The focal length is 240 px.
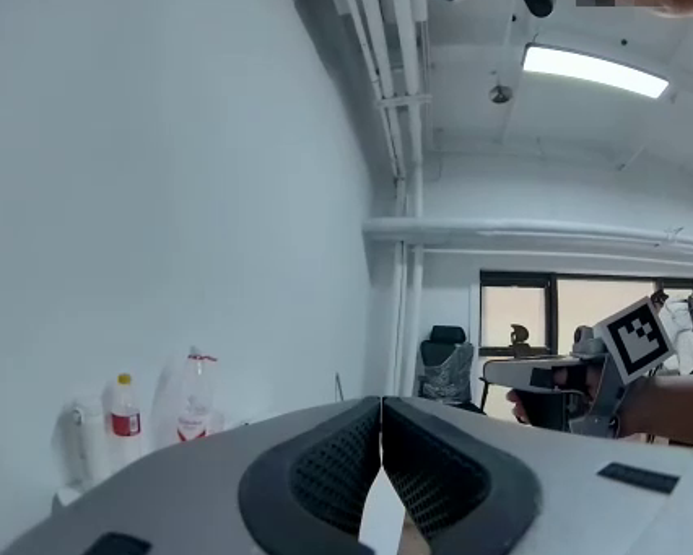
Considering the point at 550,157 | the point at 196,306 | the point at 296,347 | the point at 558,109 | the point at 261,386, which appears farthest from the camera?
the point at 550,157

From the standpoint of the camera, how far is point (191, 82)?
0.539 m

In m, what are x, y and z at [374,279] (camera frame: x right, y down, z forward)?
(0.291, 0.017, 2.508)

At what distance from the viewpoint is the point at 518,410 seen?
0.737 ft

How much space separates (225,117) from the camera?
0.688 meters

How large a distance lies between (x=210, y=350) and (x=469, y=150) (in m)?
2.943

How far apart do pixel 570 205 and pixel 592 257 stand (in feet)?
2.411

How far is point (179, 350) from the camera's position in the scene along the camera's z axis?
0.600m

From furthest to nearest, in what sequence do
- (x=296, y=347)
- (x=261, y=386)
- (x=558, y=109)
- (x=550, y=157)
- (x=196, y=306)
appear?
(x=550, y=157) → (x=558, y=109) → (x=296, y=347) → (x=261, y=386) → (x=196, y=306)

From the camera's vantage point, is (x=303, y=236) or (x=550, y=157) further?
(x=550, y=157)

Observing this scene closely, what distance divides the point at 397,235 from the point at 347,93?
4.163 ft

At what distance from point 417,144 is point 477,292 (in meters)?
1.562

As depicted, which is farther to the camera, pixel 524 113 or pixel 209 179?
pixel 524 113

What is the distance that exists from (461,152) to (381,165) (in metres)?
0.920

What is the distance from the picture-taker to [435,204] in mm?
2325

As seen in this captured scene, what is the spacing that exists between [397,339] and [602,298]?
2.533m

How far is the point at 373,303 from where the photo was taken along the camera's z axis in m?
2.464

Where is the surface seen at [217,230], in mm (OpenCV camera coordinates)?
(-402, -144, 723)

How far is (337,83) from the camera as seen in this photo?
4.864 feet

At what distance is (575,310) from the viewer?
2.057m

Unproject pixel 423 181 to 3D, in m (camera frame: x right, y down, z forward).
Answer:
(0.801, -1.027, 2.409)

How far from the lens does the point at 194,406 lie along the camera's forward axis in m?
0.565

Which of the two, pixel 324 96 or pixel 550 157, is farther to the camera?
pixel 550 157
